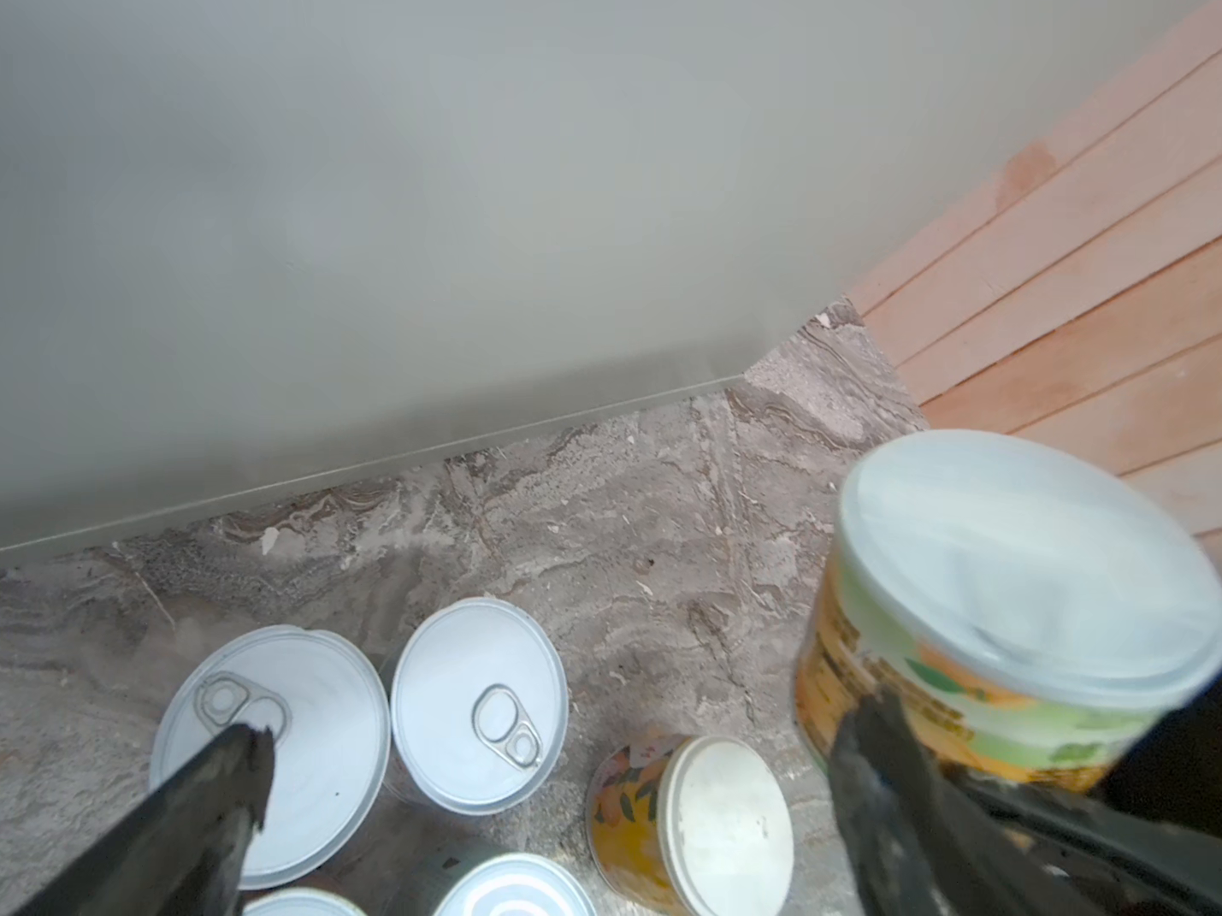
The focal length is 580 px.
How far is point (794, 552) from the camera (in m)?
0.431
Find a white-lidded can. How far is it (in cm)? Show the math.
Pixel: (295, 682)
Opposite edges: (203, 661), (355, 830)
Size in the image = √((355 - 203)² + (830 - 661)²) = 227 px
Real size ≈ 7.6 cm
Depth = focal length · real size / size in the image = 580 · 7.6 / 227 = 19.4 cm
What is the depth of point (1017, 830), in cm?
13.5
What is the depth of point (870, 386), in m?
0.581
